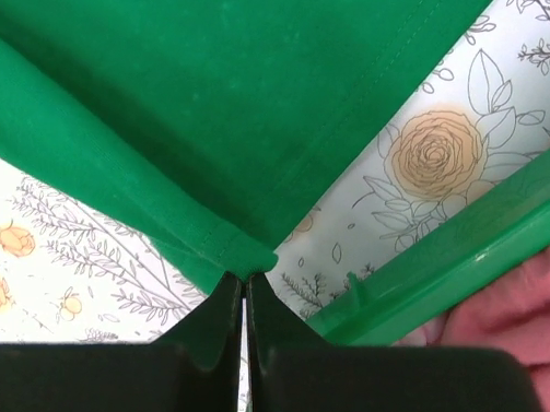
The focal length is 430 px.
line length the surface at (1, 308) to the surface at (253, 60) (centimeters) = 19.1
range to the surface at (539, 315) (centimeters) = 13.1
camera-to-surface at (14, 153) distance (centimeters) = 15.5
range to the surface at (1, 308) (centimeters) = 22.7
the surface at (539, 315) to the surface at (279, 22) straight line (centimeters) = 14.0
